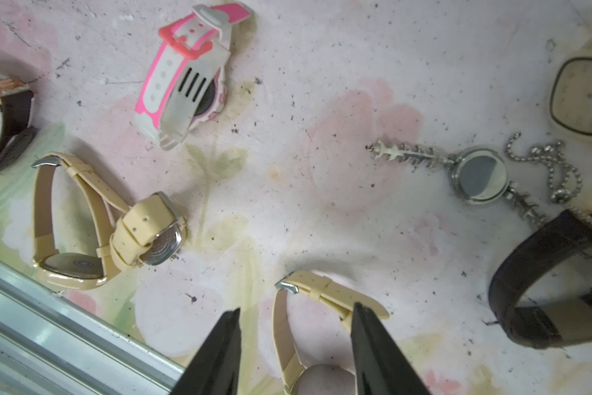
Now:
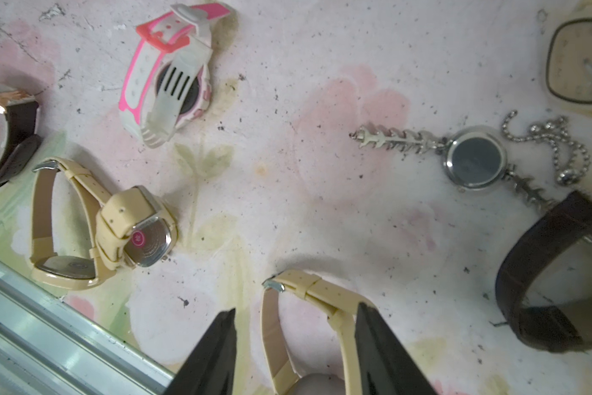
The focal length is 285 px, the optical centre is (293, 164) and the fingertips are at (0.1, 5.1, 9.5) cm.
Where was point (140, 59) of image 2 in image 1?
[161, 63]
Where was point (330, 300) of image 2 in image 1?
[342, 302]
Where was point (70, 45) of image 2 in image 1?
[69, 32]
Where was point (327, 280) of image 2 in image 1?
[337, 282]
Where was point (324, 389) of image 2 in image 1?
[331, 379]
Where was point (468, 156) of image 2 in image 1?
[475, 173]
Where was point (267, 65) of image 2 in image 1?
[285, 71]
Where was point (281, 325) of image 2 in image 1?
[289, 321]
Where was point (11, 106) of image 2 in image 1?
[5, 97]
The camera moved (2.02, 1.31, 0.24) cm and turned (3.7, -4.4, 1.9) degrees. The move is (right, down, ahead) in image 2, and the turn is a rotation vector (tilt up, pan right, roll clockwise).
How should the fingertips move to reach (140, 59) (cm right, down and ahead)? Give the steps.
Match in image 1: (161, 63)
Lens distortion: small
Corrected for the turn = (161, 63) rotated by (-3.7, 4.4, -1.9) degrees = (186, 90)
Parallax in x = 186 - 140 = 46 px
Pixels from centre = 186 - 293 = -107 px
Depth = (focal length × move right - pixels from centre × move ahead) / parallax = (285 × 2.02 - (-107) × 0.24) / 46 = (575.7 - (-25.68)) / 46 = 601.38 / 46 = 13.1 cm
Right of the camera ≈ -7.0 cm
Down from the camera ≈ -4.5 cm
From the fingertips = (right, down, depth) - fingertips = (-7.0, -4.5, 13.1) - (0.1, 5.1, 9.5) = (-7.1, -9.6, 3.6) cm
If I closed now, would that point be between the fingertips? no
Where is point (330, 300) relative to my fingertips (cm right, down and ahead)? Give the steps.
Match in image 1: (342, 302)
Lens distortion: small
Corrected for the turn = (342, 302) rotated by (-3.7, 4.4, -1.9) degrees = (372, 326)
Parallax in x = 372 - 330 = 42 px
Pixels from centre = 372 - 293 = 79 px
Depth = (focal length × move right - pixels from centre × move ahead) / parallax = (285 × 2.02 - 79 × 0.24) / 42 = (575.7 - 18.96) / 42 = 556.74 / 42 = 13.3 cm
Right of the camera ≈ 1.7 cm
Down from the camera ≈ 5.9 cm
From the fingertips = (right, down, depth) - fingertips = (1.7, 5.9, 13.3) - (0.1, 5.1, 9.5) = (1.6, 0.8, 3.8) cm
If I closed now, would that point be between the fingertips? no
